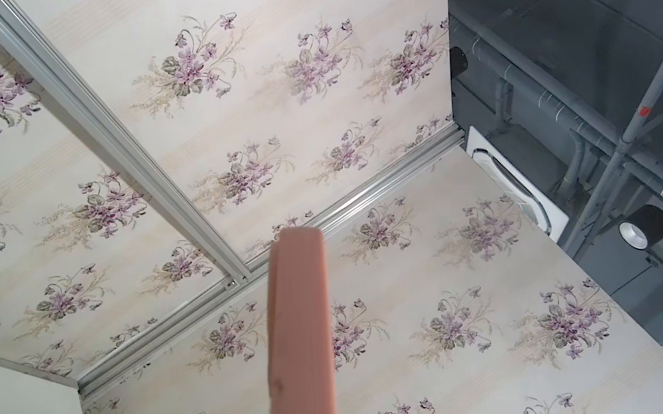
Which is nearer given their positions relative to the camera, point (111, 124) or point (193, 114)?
point (111, 124)

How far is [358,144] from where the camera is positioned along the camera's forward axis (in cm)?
90.8

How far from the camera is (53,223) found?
0.641 meters

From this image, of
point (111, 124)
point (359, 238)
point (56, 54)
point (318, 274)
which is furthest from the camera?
point (359, 238)

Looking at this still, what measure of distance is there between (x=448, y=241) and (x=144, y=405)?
2.297ft

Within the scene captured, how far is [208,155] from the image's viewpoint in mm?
726

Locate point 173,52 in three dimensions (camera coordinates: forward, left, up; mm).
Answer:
(593, 214, 192)

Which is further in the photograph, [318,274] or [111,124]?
[111,124]

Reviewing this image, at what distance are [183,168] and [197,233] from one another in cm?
10.6

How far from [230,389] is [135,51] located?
23.97 inches

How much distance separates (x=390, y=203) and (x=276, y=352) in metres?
0.925

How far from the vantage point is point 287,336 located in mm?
81

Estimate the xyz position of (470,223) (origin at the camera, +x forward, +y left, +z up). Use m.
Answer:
(0.941, -0.282, -0.035)

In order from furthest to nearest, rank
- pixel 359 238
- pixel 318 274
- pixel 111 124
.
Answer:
1. pixel 359 238
2. pixel 111 124
3. pixel 318 274

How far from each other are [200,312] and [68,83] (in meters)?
0.571

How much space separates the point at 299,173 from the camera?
2.843ft

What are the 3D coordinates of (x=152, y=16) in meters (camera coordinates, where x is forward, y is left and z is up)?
(0.551, 0.225, 0.220)

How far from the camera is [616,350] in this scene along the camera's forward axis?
0.782 m

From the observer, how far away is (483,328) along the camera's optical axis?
0.839m

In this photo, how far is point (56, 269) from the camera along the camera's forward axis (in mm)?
694

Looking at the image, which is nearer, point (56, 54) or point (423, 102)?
point (56, 54)

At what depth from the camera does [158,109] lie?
628 mm

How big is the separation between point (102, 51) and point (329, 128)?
0.409 m
